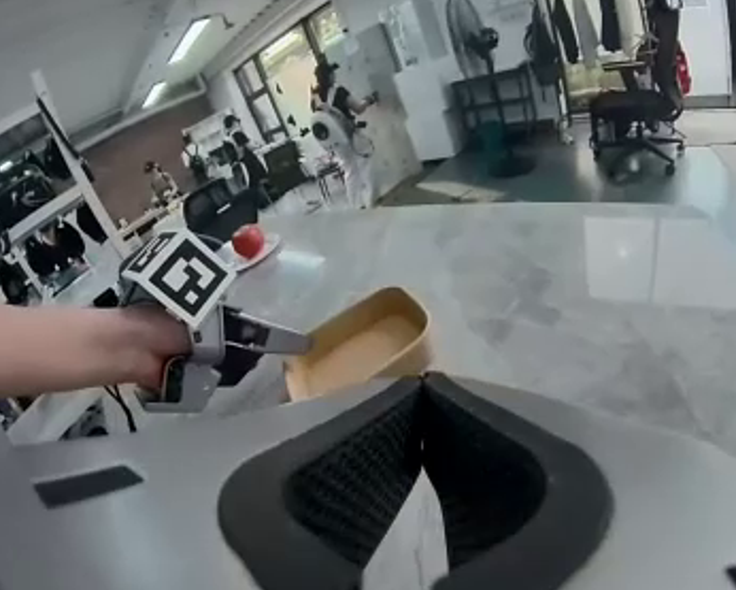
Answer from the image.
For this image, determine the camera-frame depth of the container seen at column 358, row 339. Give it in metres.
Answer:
0.41 meters
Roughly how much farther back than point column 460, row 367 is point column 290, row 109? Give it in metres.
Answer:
4.41 meters
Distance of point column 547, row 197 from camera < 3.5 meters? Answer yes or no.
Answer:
yes
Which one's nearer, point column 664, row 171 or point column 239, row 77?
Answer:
point column 664, row 171
